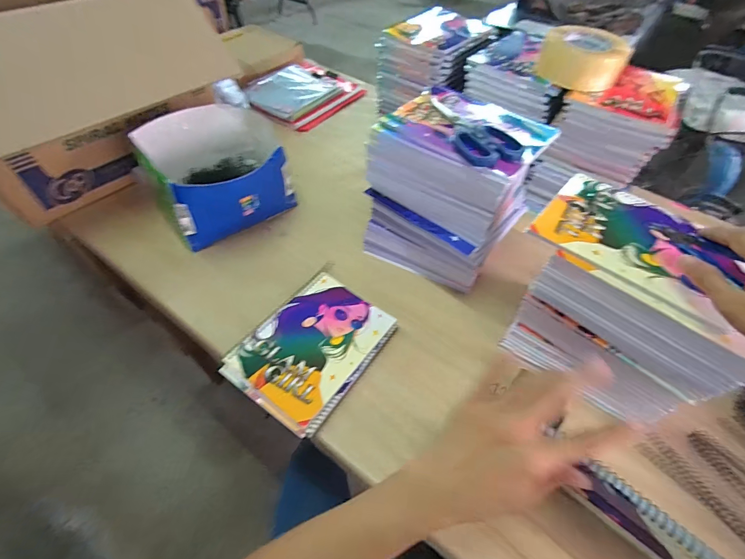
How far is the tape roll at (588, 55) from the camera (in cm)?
59.7
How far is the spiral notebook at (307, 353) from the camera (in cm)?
49.8
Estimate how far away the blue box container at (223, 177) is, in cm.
64.4
